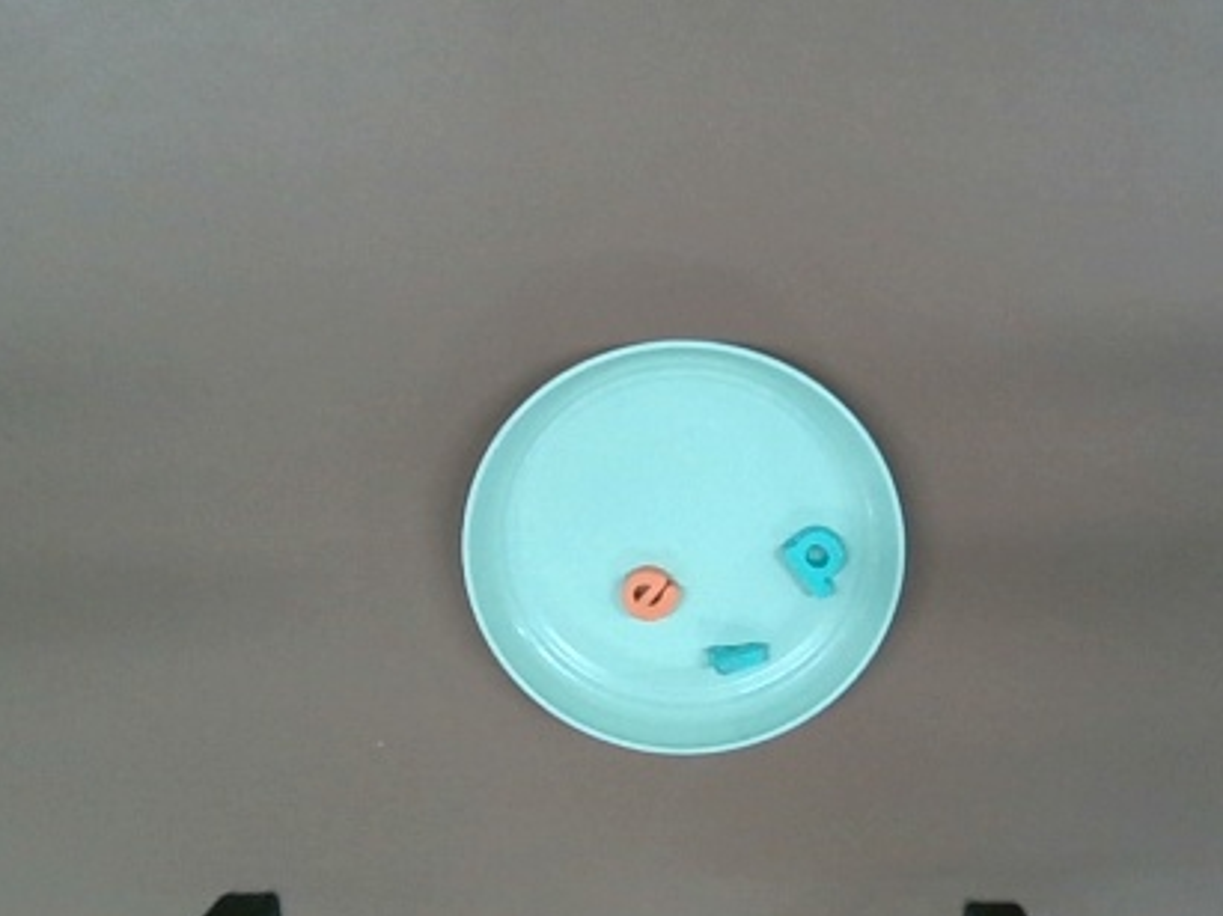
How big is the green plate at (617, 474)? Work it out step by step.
Physical span ≈ 19.9 cm
Edges: (462, 547), (906, 547)
Span in pixels = 906 − 462 = 444 px
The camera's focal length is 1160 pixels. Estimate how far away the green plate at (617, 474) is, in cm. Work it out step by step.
Depth = focal length × physical span / span in pixels = 1160 × 19.9 / 444 = 52.0 cm
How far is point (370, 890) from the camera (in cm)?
60.3
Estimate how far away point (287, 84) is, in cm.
47.8
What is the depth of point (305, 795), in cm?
58.4
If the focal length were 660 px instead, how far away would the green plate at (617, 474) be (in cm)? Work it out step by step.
Depth = focal length × physical span / span in pixels = 660 × 19.9 / 444 = 29.6 cm
